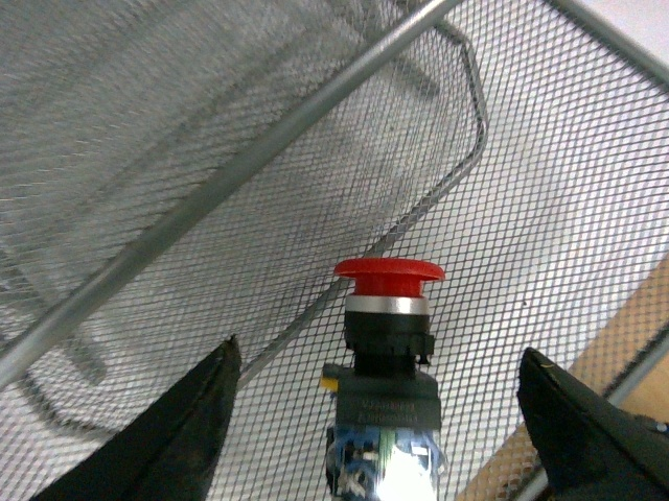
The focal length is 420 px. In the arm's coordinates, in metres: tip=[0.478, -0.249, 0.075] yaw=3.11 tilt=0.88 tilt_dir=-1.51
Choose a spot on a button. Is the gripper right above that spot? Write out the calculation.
Button: pixel (387, 356)
Going straight down, the gripper lands at: (370, 356)
Gap right in the image: about 0.005 m
Gap up in the image: about 0.000 m
Image right, in the arm's axes = (cos(yaw), sin(yaw)) = (cos(3.11), sin(3.11)) = (-1.000, 0.032)
Image up, in the arm's axes = (-sin(yaw), cos(yaw)) = (-0.032, -1.000)
Move = gap right * image right + gap up * image up = 0.005 * (-1.000, 0.032) + 0.000 * (-0.032, -1.000) = (-0.005, 0.000) m
New position = tip + move = (0.478, -0.249) + (-0.005, 0.000) = (0.473, -0.249) m
Distance to move = sqrt((-0.005)^2 + 0.000^2) = 0.005 m
Lined up (within 0.02 m)? 0.005 < 0.02, so yes
